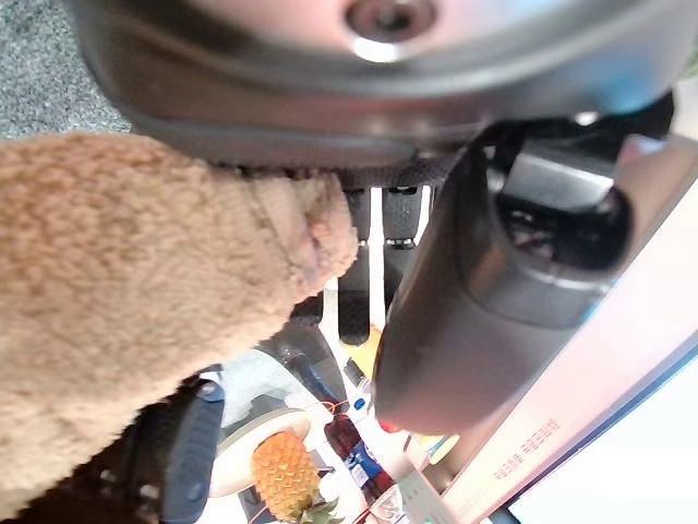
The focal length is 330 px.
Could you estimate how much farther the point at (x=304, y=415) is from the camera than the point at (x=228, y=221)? Relative to the point at (x=228, y=221), the point at (x=304, y=415) is further back by 0.489 metres.
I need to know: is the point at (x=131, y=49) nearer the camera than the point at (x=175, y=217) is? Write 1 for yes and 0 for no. 1
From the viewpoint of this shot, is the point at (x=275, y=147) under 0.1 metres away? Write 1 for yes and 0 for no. 1
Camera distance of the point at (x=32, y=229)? From where the picture was taken, the point at (x=32, y=229) is about 0.081 metres away.
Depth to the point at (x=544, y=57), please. The camera depth at the point at (x=544, y=57) is 0.041 metres.
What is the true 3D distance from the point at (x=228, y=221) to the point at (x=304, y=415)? The direct distance between the point at (x=228, y=221) and the point at (x=304, y=415) works out to 0.556 metres.
